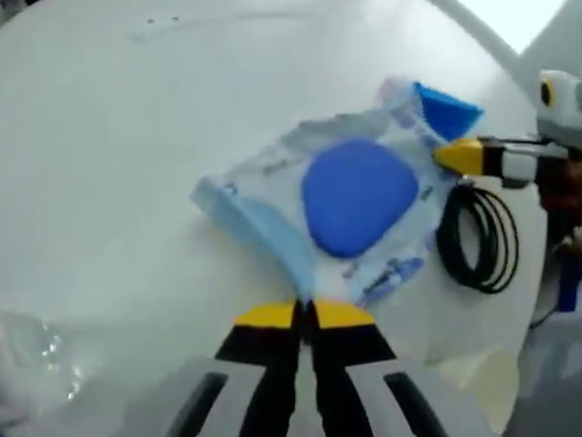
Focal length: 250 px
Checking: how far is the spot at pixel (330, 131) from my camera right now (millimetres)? It's 179 millimetres away.
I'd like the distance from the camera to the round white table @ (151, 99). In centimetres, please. Depth: 16.1 centimetres.
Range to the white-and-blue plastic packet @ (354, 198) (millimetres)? The camera is 164 millimetres from the white-and-blue plastic packet @ (354, 198).
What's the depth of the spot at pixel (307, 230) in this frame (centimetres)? Around 14.8 centimetres.
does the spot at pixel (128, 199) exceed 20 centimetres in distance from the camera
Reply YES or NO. NO.
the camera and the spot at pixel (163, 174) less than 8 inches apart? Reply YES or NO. YES.
